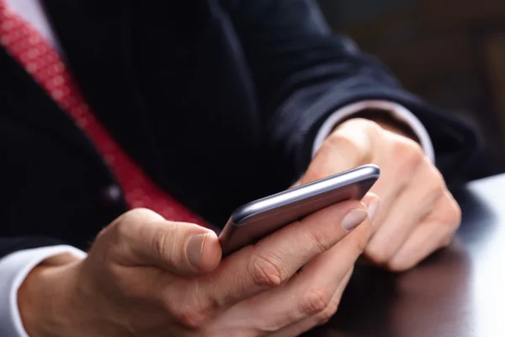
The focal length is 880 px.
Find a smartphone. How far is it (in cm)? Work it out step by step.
Location: (293, 206)
Edge pixels: (219, 237), (379, 169)
Span in the image = √((379 − 219)² + (237 − 169)²) = 174 px
True span ≈ 7.4 cm
Distance = focal length × true span / span in the image = 880 × 7.4 / 174 = 37.4 cm
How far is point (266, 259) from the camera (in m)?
0.399
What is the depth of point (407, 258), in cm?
47.0
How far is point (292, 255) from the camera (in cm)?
40.1
